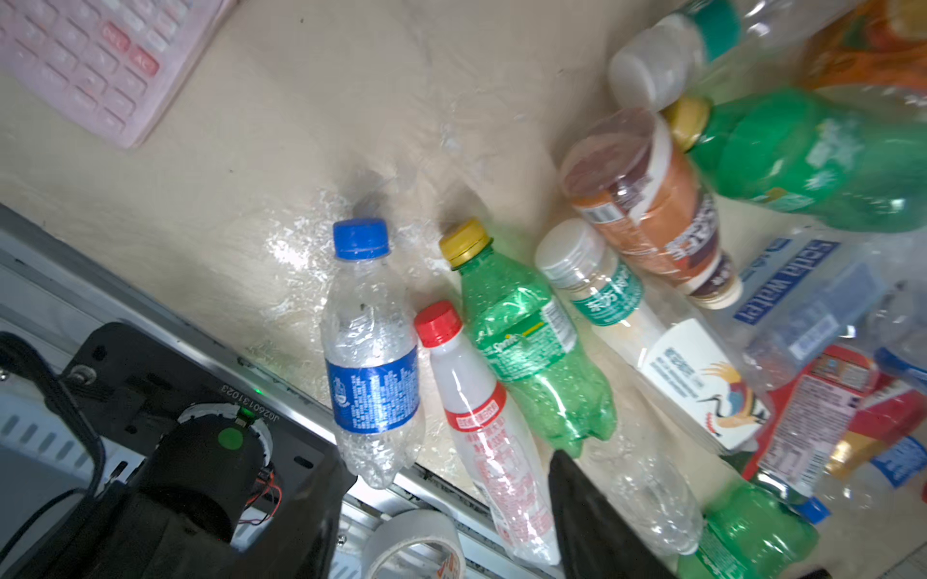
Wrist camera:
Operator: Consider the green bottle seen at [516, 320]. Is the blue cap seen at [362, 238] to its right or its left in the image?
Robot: left
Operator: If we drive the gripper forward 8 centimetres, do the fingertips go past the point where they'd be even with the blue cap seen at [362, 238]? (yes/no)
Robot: No
